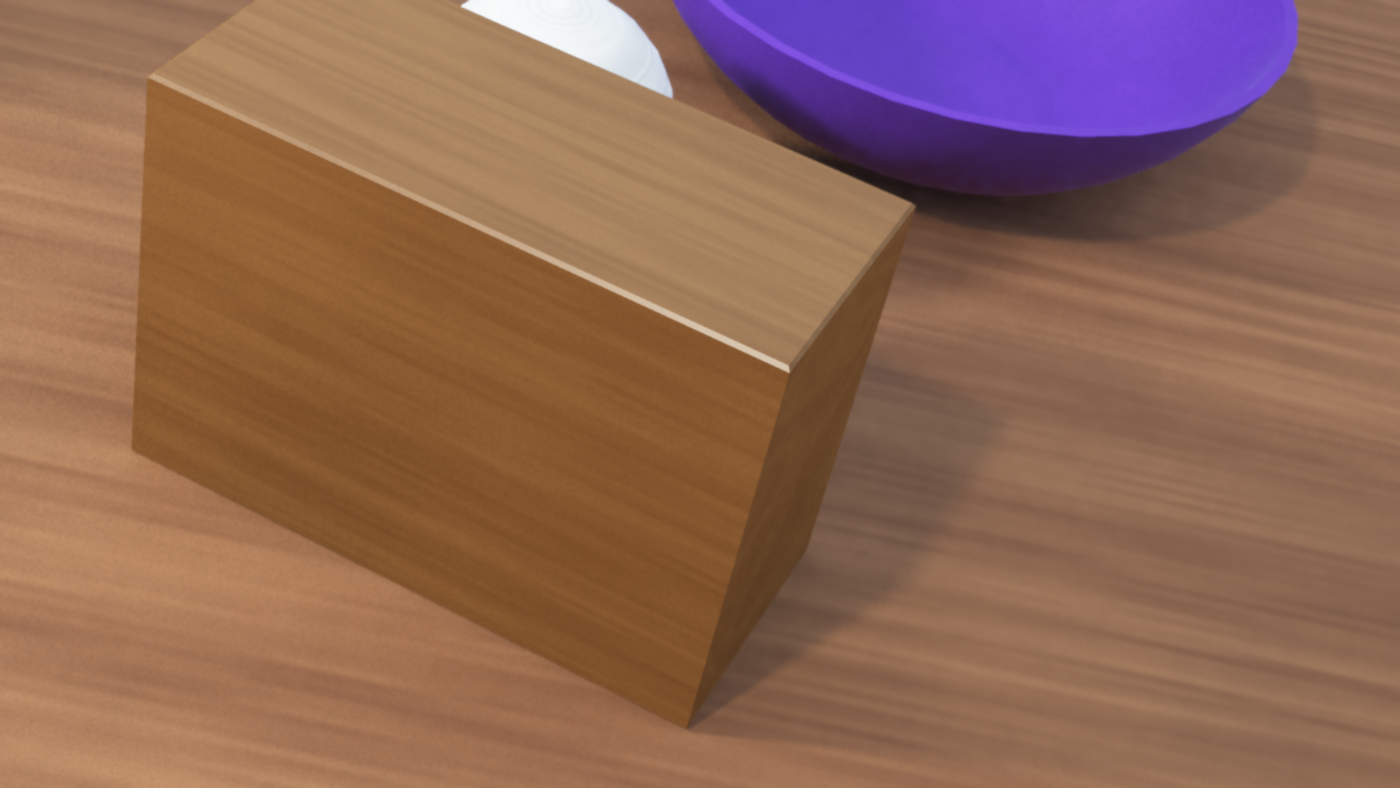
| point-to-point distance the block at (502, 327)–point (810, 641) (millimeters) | 95 |
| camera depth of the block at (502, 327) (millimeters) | 366 |
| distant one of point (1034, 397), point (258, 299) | point (1034, 397) |
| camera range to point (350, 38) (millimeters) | 389 |
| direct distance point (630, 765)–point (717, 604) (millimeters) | 35 |
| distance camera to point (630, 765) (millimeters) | 392 |
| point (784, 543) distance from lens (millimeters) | 411 |
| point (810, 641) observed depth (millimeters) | 422 |
